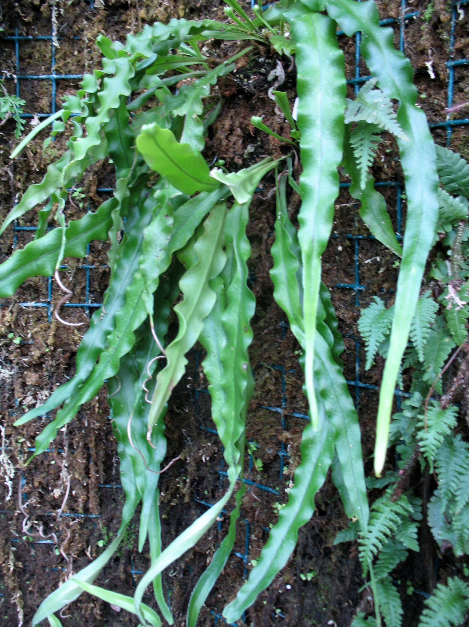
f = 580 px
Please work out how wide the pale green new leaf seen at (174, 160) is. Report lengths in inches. 1.5 in
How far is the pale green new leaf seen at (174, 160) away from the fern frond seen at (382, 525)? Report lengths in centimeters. 42.6 cm
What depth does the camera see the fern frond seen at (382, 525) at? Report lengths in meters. 0.607 m
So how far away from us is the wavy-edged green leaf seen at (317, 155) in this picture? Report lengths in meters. 0.547 m
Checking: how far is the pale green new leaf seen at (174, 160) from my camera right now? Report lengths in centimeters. 54.8 cm
